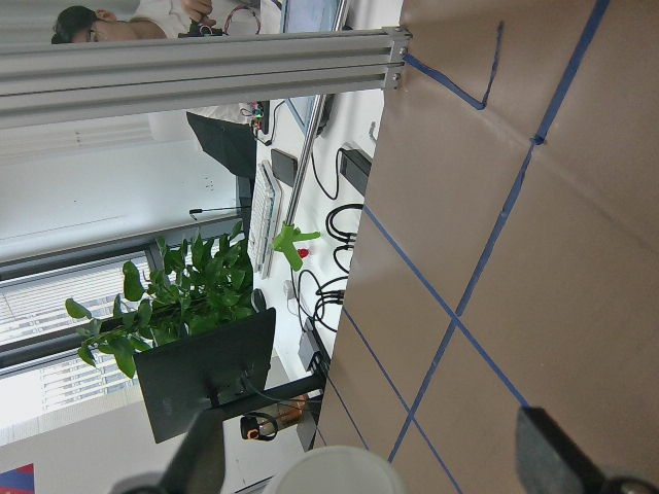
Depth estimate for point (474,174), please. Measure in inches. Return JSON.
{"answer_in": 20.1}

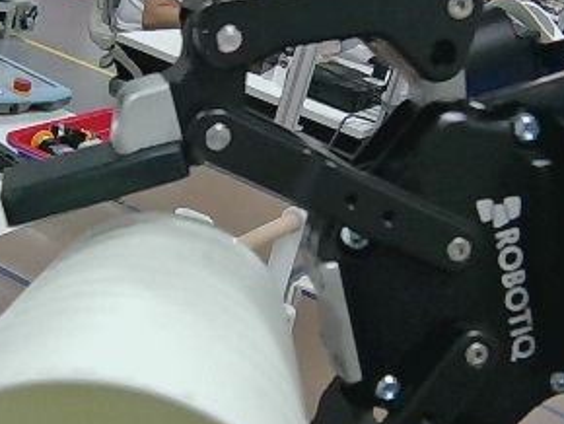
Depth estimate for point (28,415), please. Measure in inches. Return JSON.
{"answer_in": 7.3}

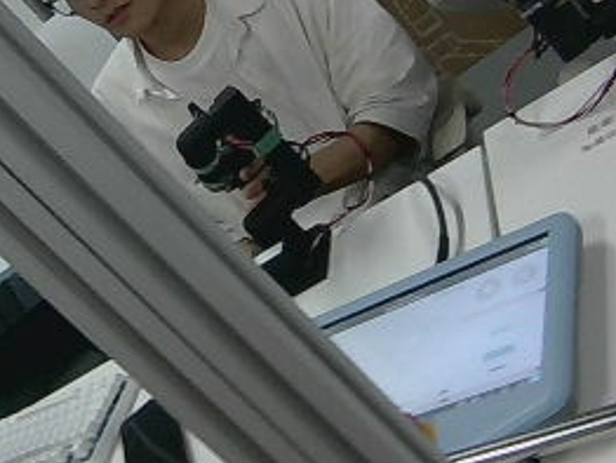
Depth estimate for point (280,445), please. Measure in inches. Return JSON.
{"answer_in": 17.0}

